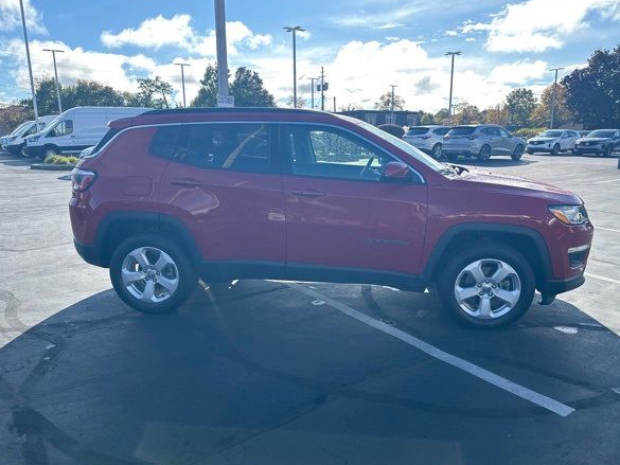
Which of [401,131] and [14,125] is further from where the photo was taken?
[14,125]

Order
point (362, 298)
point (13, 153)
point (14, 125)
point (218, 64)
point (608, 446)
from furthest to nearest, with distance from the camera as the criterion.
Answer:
point (14, 125)
point (13, 153)
point (218, 64)
point (362, 298)
point (608, 446)

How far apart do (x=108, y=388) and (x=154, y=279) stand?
1.51 m

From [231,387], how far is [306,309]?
169cm

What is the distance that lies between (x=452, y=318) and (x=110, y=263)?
11.1 feet

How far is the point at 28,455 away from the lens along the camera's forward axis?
284 cm

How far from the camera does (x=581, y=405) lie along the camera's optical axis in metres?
3.38

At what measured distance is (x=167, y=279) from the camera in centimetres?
497

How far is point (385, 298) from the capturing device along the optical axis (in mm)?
5549

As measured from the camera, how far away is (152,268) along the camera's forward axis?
4960mm

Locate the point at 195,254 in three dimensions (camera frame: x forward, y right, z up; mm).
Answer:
(4838, -1098, -214)

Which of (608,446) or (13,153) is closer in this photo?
(608,446)

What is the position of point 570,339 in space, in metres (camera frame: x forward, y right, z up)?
(4.44, 2.32, -0.95)

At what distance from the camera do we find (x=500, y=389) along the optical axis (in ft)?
11.8

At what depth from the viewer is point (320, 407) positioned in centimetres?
335

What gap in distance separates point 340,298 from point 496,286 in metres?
1.69

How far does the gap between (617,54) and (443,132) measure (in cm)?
4238

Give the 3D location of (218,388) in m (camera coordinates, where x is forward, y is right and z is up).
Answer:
(3.61, -0.66, -1.12)

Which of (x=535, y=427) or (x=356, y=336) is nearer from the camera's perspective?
(x=535, y=427)

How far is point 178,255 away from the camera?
4870mm

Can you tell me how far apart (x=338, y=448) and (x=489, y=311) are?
229 cm

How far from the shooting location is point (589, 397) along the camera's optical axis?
11.4 feet

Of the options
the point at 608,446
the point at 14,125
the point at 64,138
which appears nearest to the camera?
the point at 608,446
